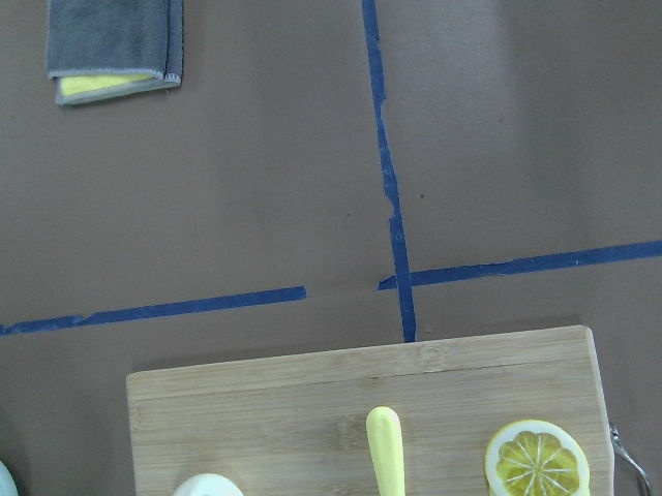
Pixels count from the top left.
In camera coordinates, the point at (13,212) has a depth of 42.1 cm.
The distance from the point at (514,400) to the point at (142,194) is 31.8 cm.
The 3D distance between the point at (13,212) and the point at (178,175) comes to 16.3 cm.
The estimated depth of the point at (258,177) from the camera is 37.0 cm.
